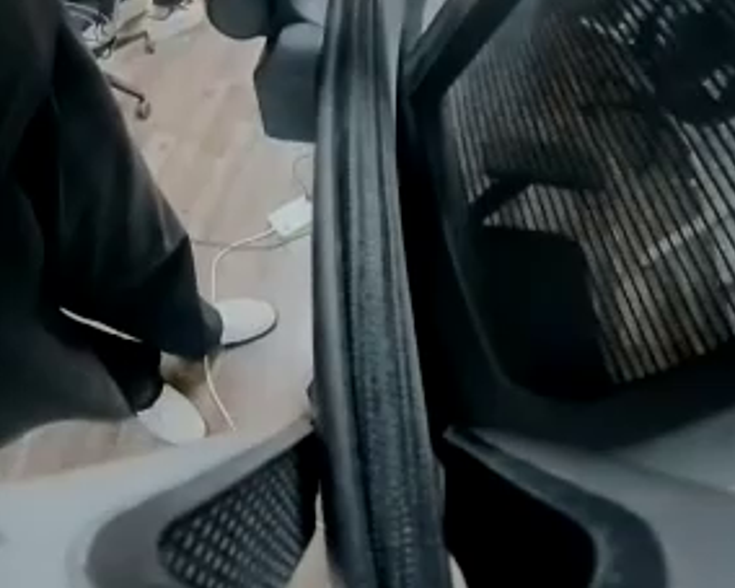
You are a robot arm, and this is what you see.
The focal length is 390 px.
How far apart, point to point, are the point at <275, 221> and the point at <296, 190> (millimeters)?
about 143mm
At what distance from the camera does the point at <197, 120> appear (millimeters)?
about 1301mm
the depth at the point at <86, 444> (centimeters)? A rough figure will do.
about 95cm
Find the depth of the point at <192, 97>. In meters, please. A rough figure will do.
about 1.33m
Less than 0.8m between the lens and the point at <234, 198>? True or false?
false
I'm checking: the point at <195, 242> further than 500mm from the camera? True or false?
true
